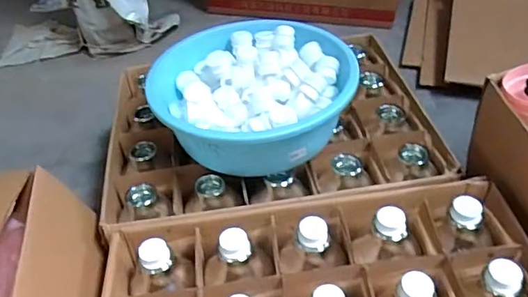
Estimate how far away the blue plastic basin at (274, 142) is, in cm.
95.8
